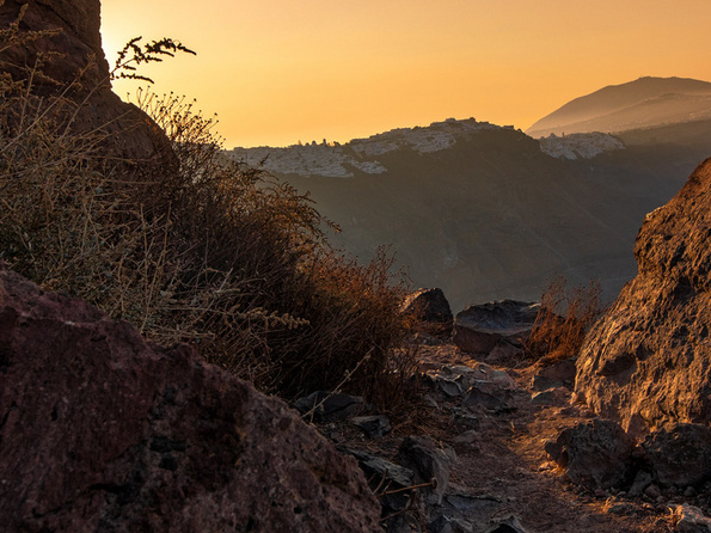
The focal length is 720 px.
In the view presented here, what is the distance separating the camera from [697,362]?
190 inches

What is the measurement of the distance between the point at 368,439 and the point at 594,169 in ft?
179

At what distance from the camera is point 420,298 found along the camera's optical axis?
9.79 metres

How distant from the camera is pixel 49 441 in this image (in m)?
1.30

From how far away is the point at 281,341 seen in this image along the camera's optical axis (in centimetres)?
485

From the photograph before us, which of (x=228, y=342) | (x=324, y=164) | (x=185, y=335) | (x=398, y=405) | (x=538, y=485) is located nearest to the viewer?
(x=185, y=335)

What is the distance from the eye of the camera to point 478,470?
4841mm

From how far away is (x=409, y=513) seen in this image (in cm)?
371

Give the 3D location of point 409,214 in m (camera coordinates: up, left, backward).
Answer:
(3.22, -3.50, -43.15)

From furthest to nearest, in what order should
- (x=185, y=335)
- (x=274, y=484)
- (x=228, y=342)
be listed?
(x=228, y=342)
(x=185, y=335)
(x=274, y=484)

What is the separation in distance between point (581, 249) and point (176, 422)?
43953 mm

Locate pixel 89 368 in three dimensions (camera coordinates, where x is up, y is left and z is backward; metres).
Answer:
(-0.18, 0.48, -1.40)

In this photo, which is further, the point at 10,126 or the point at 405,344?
the point at 405,344

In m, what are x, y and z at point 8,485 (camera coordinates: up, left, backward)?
(-0.35, 0.55, -1.23)

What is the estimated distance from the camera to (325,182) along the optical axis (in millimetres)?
42545

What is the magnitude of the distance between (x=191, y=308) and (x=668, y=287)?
3714 mm

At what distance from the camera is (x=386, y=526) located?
3871 mm

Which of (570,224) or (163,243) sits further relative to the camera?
(570,224)

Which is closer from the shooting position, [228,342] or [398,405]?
[228,342]

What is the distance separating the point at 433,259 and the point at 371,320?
3511cm

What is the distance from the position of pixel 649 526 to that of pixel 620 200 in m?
50.9

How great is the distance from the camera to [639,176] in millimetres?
55764

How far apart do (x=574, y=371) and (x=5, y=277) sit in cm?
628
